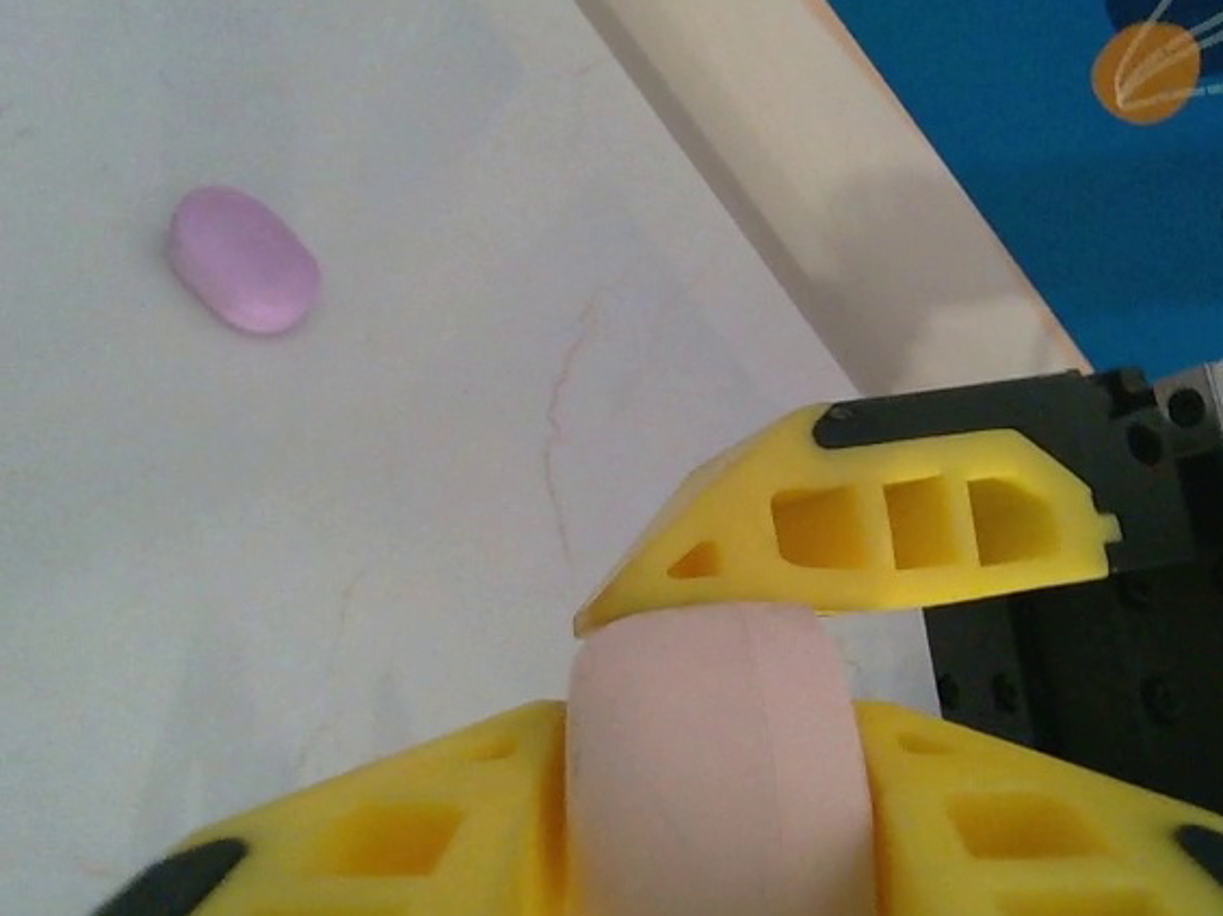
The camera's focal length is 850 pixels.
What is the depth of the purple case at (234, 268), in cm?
33.3
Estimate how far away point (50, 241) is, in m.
0.304
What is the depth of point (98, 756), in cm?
24.4
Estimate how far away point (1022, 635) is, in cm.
14.3
